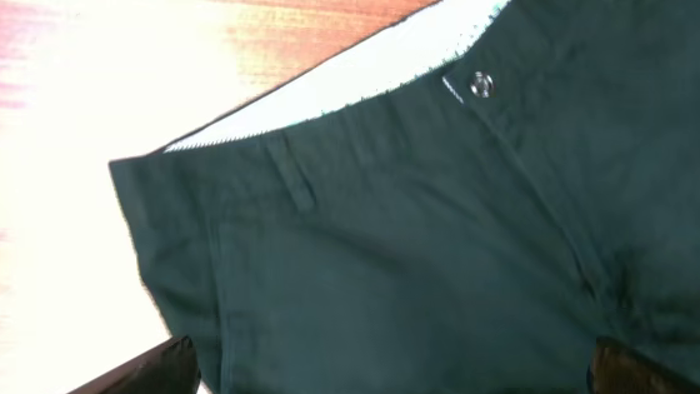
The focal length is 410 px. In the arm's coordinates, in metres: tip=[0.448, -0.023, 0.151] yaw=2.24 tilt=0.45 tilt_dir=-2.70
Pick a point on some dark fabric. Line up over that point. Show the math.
Dark fabric: pixel (400, 250)
Spot straight below the gripper: (367, 263)
Gap right in the picture ≈ 0.020 m
Gap up in the picture ≈ 0.008 m
Picture right, in the arm's axes = (cos(yaw), sin(yaw)) = (cos(2.24), sin(2.24)) = (-0.620, 0.784)
Picture up, in the arm's axes = (-sin(yaw), cos(yaw)) = (-0.784, -0.620)
Move = gap right · picture right + gap up · picture up = 0.020 · (-0.620, 0.784) + 0.008 · (-0.784, -0.620) = (-0.019, 0.011) m
New position = tip + move = (0.448, -0.023) + (-0.019, 0.011) = (0.429, -0.012) m
Length of the move = √((-0.019)² + 0.011²) = 0.022 m
Already lined up (within 0.02 m)? 0.022 ≥ 0.02, so no
